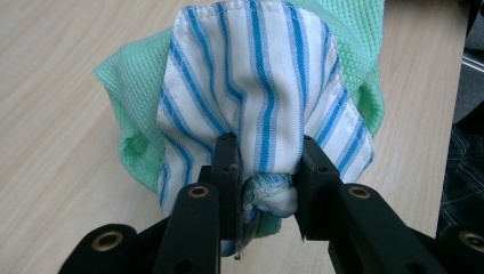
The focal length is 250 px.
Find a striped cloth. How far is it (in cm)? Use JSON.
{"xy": [255, 83], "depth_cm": 8.6}
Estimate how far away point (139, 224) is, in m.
0.18
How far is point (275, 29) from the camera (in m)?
0.08
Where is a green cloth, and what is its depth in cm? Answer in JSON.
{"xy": [130, 73], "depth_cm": 10.9}
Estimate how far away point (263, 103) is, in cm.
8.7
